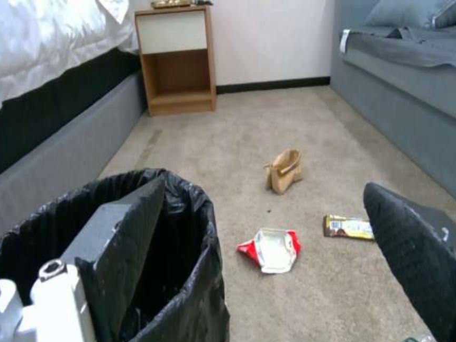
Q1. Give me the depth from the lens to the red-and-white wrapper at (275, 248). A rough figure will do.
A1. 63 cm or so.

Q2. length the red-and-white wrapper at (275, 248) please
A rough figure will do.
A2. Looks like 16 cm.

